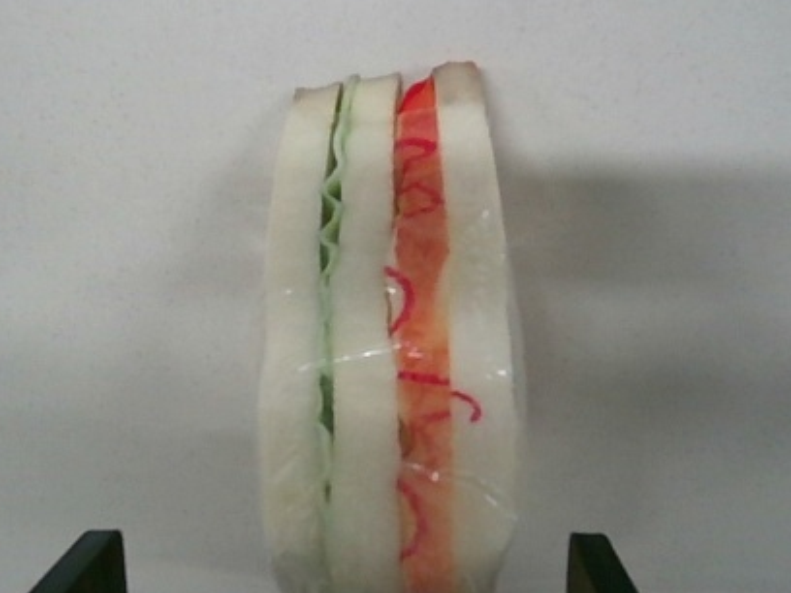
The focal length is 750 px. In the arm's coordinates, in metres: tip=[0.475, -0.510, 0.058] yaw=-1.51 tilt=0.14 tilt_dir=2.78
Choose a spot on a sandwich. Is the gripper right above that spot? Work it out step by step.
Sandwich: at (394, 409)
Going straight down, the gripper lands at: (352, 543)
Offset right in the picture ~ 0.010 m
Offset up in the picture ~ 0.038 m
Picture right, in the arm's axes = (cos(yaw), sin(yaw)) = (cos(-1.51), sin(-1.51)) = (0.061, -0.998)
Picture up, in the arm's axes = (-sin(yaw), cos(yaw)) = (0.998, 0.061)
Move = offset right * picture right + offset up * picture up = 0.010 * (0.061, -0.998) + 0.038 * (0.998, 0.061) = (0.039, -0.008) m
Target = tip + move = (0.475, -0.510) + (0.039, -0.008) = (0.514, -0.518) m
Length of the move = sqrt(0.039**2 + (-0.008)**2) = 0.040 m
Lined up (within 0.02 m)? 0.040 >= 0.02, so no
